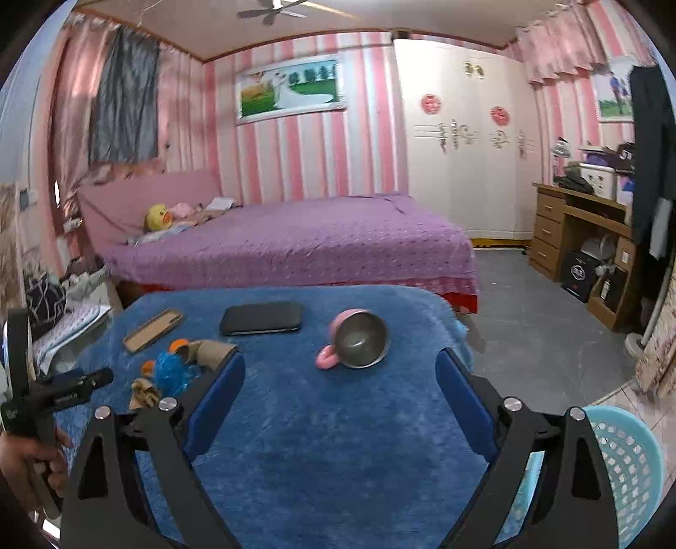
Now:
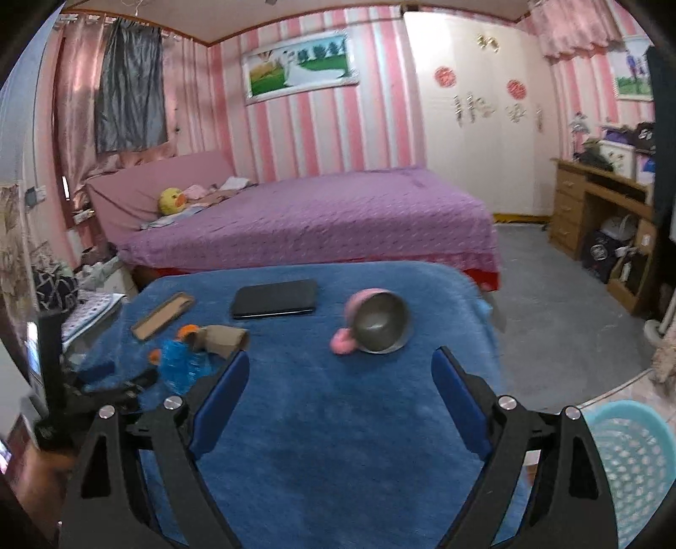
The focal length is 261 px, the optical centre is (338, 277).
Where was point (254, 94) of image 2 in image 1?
[245, 115]
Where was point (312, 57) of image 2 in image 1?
[302, 81]
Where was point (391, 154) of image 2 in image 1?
[375, 180]
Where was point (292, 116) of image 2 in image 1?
[280, 139]
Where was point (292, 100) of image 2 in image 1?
[280, 123]
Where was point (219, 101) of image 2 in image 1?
[209, 119]
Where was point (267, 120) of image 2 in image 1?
[255, 142]
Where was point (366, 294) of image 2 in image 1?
[347, 314]
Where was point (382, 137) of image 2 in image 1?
[367, 163]
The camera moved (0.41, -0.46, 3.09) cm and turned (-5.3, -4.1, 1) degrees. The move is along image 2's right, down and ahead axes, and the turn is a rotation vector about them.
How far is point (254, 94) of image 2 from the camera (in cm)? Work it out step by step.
Same point in image 1: (245, 115)
Lens distortion: too large to triangulate
Depth by eye: about 236.6 cm
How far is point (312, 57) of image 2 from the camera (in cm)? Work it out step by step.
Same point in image 1: (302, 81)
Lens distortion: too large to triangulate
Depth by eye: about 210.8 cm
